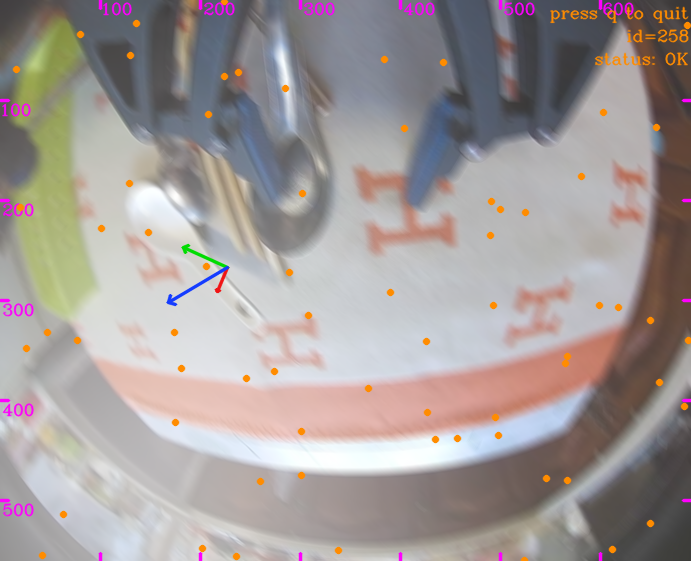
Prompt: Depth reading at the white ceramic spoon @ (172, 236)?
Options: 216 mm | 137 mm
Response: 137 mm

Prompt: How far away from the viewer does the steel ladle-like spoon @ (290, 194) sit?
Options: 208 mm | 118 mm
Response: 118 mm

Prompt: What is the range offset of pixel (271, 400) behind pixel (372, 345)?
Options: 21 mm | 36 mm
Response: 36 mm

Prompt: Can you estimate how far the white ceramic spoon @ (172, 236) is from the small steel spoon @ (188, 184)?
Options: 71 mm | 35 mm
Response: 35 mm

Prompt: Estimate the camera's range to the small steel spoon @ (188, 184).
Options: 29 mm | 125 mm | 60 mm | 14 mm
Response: 125 mm

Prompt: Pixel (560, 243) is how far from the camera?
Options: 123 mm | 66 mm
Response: 123 mm

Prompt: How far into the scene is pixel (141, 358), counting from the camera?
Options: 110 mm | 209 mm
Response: 209 mm

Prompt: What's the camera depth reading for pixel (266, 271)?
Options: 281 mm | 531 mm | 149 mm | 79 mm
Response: 149 mm

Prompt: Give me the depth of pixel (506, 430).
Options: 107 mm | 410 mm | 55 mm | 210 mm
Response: 210 mm

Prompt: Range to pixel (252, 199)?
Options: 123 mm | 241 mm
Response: 123 mm

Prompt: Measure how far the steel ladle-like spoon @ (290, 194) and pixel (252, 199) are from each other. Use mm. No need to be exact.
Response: 21 mm

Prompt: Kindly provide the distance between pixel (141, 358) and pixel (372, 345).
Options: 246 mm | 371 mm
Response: 246 mm

